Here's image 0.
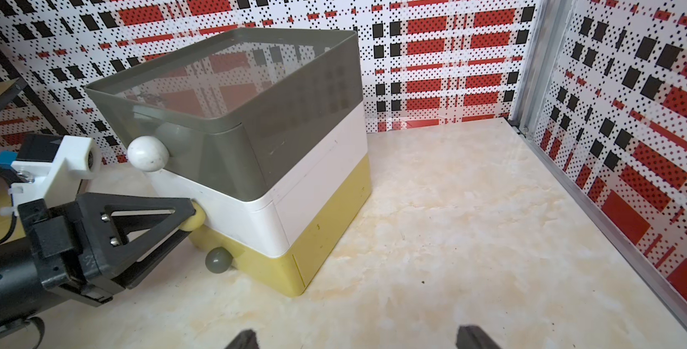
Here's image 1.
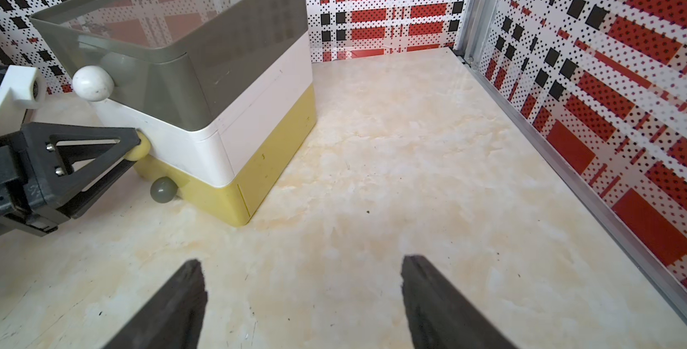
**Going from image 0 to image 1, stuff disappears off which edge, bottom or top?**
Top.

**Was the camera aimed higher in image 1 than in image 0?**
No.

